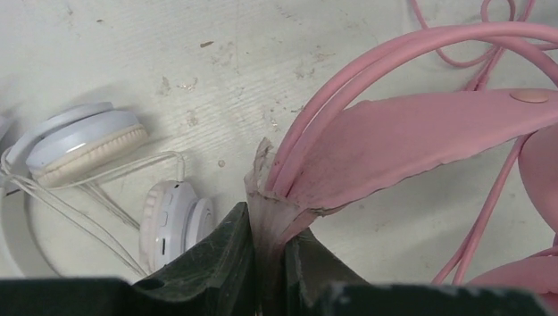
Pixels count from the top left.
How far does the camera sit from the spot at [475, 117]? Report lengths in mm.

approximately 128 millimetres

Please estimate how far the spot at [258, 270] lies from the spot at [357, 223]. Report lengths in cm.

approximately 27.3 centimetres

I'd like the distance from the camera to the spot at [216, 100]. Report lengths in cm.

approximately 36.0 centimetres

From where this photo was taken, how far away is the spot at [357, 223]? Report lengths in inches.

approximately 14.6 inches

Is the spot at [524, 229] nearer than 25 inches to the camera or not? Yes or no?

yes

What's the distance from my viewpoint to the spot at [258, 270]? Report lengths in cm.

approximately 11.2 centimetres

